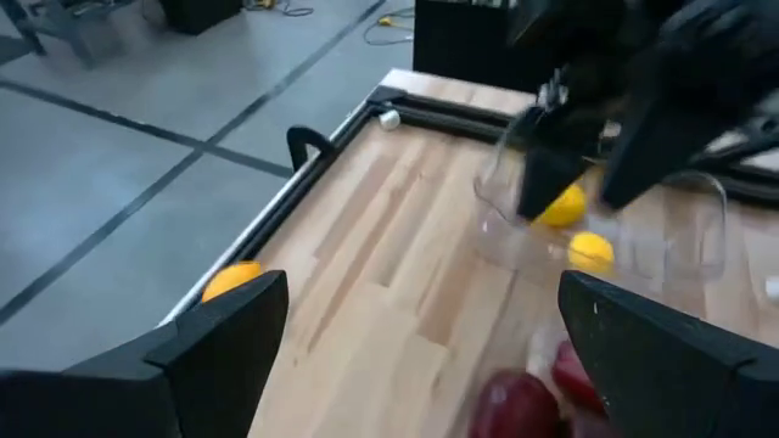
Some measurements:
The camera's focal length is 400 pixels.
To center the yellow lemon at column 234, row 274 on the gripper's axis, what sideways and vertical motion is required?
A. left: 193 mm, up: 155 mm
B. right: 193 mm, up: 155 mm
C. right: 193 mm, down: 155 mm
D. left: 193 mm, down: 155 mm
D
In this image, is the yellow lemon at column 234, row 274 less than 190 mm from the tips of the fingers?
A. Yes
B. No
B
